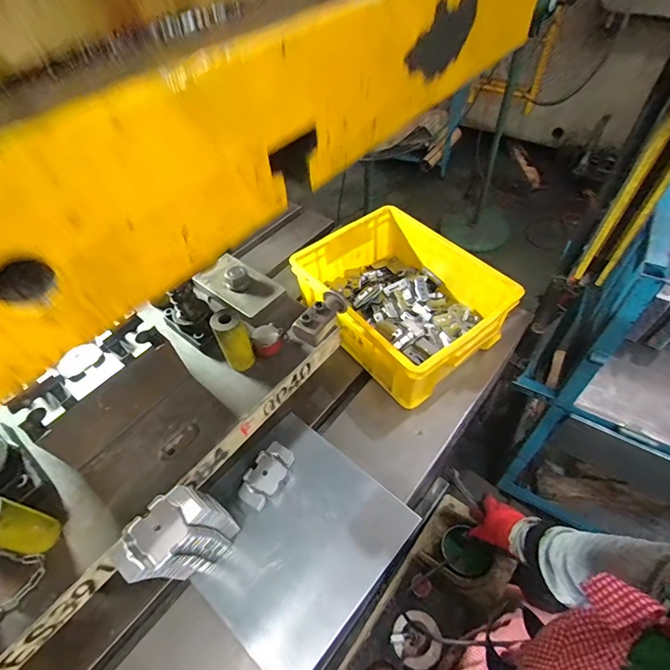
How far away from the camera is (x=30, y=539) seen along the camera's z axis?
0.424 m

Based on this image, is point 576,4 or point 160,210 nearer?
point 160,210

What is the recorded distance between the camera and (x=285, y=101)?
0.210 metres

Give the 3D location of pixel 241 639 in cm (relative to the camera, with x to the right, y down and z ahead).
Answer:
(-11.6, 37.7, 48.9)

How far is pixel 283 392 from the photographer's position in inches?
23.15

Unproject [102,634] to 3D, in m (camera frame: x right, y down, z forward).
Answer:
(-0.299, 0.385, 0.507)

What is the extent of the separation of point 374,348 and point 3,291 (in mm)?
521

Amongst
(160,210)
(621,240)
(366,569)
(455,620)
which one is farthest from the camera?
(621,240)

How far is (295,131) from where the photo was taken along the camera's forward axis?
0.741 feet

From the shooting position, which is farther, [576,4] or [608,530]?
[576,4]

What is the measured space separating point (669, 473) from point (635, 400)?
0.569 ft

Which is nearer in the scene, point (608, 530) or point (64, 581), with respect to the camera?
point (64, 581)

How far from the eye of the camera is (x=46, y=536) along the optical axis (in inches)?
17.45

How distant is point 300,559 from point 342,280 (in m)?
0.512

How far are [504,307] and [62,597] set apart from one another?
72.8 centimetres

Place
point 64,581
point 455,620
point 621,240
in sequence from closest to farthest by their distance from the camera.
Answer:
point 64,581, point 455,620, point 621,240

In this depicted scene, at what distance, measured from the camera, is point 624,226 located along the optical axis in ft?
2.188

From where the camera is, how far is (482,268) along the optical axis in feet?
2.336

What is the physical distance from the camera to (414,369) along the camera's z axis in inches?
22.62

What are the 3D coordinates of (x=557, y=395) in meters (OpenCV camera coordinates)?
(0.554, 0.151, 0.982)

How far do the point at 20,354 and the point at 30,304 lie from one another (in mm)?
24

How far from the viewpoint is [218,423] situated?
536 millimetres

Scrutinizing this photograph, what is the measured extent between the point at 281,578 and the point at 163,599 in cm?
16.6
